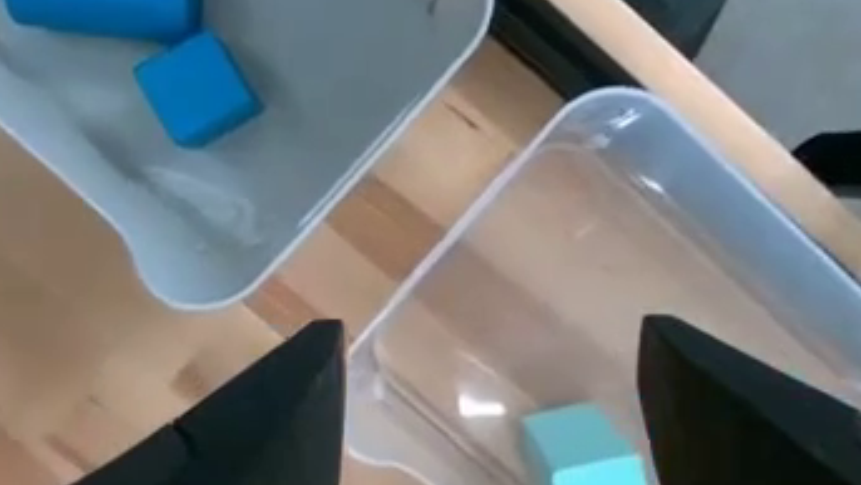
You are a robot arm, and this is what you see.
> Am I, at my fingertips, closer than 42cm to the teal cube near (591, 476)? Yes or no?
Yes.
